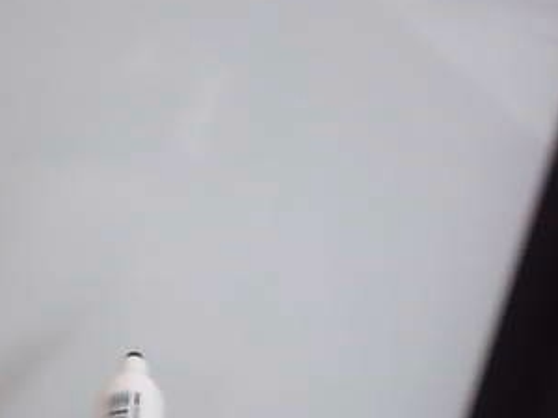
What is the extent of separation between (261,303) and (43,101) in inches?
3.72

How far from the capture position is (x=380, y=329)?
28.1cm

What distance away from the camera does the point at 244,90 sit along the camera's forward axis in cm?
25.3

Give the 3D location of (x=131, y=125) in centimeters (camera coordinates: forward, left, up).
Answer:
(25.6, 4.5, 2.5)

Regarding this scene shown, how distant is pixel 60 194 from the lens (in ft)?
0.86

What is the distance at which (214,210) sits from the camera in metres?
0.27

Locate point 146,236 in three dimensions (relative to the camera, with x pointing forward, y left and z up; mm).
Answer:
(269, 42, -9)

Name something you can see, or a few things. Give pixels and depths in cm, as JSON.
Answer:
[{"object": "whiteboard", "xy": [32, 97], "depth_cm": 25.2}]

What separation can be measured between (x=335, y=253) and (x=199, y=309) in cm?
4.8

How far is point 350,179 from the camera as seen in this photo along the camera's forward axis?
263 millimetres

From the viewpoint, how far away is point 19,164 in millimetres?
260

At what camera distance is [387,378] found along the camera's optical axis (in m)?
0.29

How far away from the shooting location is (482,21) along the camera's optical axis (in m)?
0.25

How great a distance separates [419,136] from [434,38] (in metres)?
0.03

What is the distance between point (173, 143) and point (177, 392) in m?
0.09
